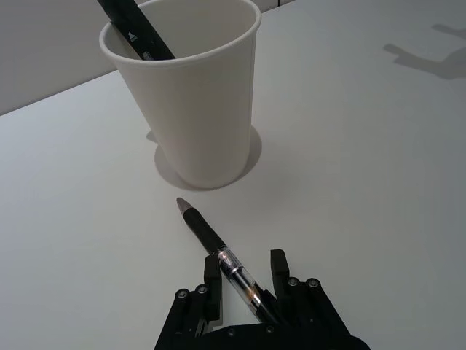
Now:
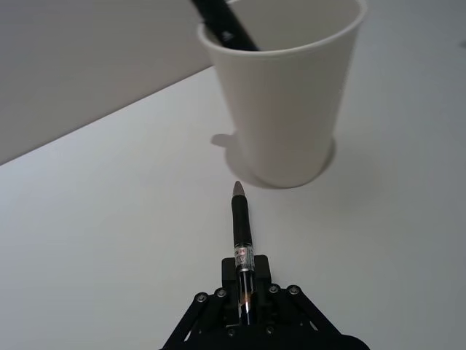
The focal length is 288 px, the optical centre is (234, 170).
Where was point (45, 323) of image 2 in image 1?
out of view
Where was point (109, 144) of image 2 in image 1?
[40, 119]
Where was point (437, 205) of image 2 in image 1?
[325, 181]
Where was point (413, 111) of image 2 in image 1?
[327, 97]
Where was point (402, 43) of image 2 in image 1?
[335, 34]
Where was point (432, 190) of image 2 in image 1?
[324, 168]
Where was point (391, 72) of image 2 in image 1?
[318, 61]
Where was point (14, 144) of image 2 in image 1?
out of view
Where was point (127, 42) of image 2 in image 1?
[59, 16]
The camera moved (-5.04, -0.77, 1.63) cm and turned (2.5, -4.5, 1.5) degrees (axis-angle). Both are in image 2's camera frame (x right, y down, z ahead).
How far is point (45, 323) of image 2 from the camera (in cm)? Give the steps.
In image 1: out of view, so can't triangulate
Depth by eye ≈ 17.4 cm
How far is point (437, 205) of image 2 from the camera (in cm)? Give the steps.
In image 1: (325, 181)
Lens distortion: small
Corrected for the turn = (325, 181) rotated by (-2.5, 4.5, -1.5) degrees = (351, 191)
Parallax in x = 351 − 437 = -86 px
Pixels from centre = 351 − 234 = 117 px
Depth = (focal length × move right − pixels from centre × move ahead) / parallax = (288 × (-5.04) − 117 × 1.63) / (-86) = (-1451.52 − 190.71) / (-86) = -1642.23 / (-86) = 19.1 cm
